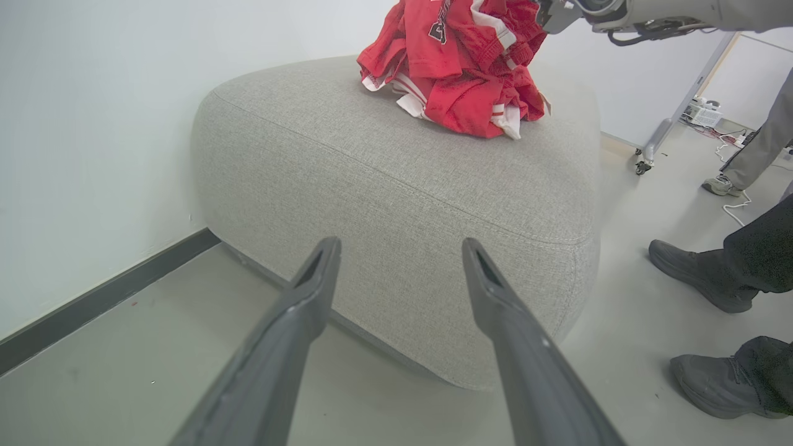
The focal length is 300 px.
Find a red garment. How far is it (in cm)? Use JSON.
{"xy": [453, 53], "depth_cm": 33.3}
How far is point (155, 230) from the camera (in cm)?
49.0
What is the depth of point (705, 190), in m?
1.369
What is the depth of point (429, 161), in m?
0.325
